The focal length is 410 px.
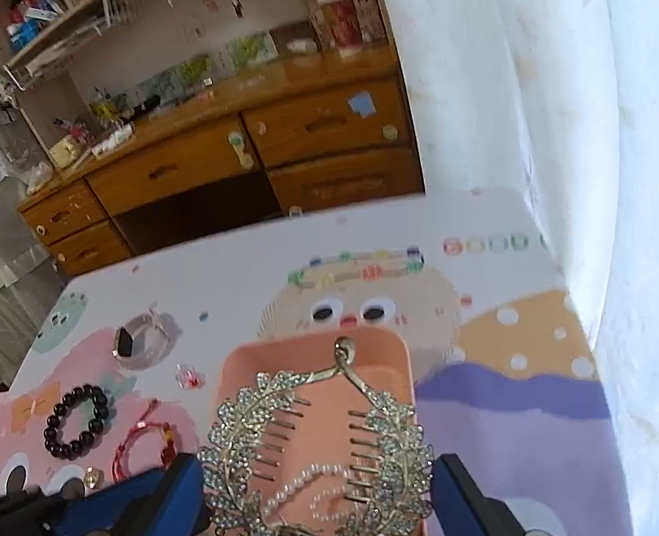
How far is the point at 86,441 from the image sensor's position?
0.301 meters

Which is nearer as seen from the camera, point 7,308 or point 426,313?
point 426,313

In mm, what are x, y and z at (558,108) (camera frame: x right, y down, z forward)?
(157, -119, 234)

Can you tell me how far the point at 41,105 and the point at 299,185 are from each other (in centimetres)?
106.5

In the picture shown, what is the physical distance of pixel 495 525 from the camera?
72 mm

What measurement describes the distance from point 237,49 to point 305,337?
49.94 inches

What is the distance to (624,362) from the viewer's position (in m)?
0.176

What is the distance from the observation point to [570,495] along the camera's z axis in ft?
0.586

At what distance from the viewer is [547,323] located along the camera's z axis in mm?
277

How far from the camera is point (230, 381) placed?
269mm

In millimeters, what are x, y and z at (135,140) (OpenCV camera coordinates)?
(-469, -338, 892)

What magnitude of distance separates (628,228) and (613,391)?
0.112m

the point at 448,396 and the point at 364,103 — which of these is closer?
the point at 448,396

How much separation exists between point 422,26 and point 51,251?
1.287 meters

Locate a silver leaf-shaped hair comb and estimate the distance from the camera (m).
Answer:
(249, 447), 0.115 m

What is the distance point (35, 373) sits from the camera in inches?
16.68

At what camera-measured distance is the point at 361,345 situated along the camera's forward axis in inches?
10.77

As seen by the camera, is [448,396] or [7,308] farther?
[7,308]
